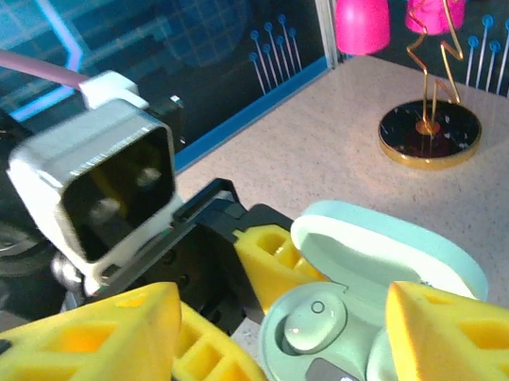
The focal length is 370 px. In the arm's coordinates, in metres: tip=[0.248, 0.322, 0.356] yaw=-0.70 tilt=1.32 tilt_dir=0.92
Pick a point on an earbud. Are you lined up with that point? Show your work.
Earbud: at (314, 324)
Where the gripper would land if it went straight down: (306, 352)
Offset right in the image ≈ 0.004 m
Offset up in the image ≈ 0.008 m
Image right, in the arm's axes = (cos(yaw), sin(yaw)) = (cos(-0.70), sin(-0.70)) = (0.765, -0.644)
Image up, in the arm's axes = (-sin(yaw), cos(yaw)) = (0.644, 0.765)
Move = offset right × image right + offset up × image up = 0.004 × (0.765, -0.644) + 0.008 × (0.644, 0.765) = (0.008, 0.004) m
Target = tip + move = (0.248, 0.322) + (0.008, 0.004) = (0.256, 0.326) m
Length of the move = √(0.008² + 0.004²) = 0.009 m
Lined up (within 0.02 m)? 0.009 < 0.02, so yes
